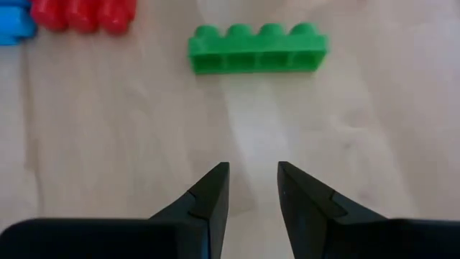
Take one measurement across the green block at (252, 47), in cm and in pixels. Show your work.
Actual size ≈ 12.5 cm
Edge pixels: (188, 49), (327, 46)
Size in the image = sqrt((327 - 188)^2 + (49 - 46)^2) = 139 px
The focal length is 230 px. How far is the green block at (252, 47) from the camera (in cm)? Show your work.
Depth = focal length * actual size / size in the image = 230 * 12.5 / 139 = 20.7 cm
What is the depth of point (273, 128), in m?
0.224
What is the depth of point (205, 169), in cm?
21.7
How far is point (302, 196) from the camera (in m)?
0.074
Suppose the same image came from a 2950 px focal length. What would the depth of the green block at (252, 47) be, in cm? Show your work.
Depth = focal length * actual size / size in the image = 2950 * 12.5 / 139 = 265.3 cm
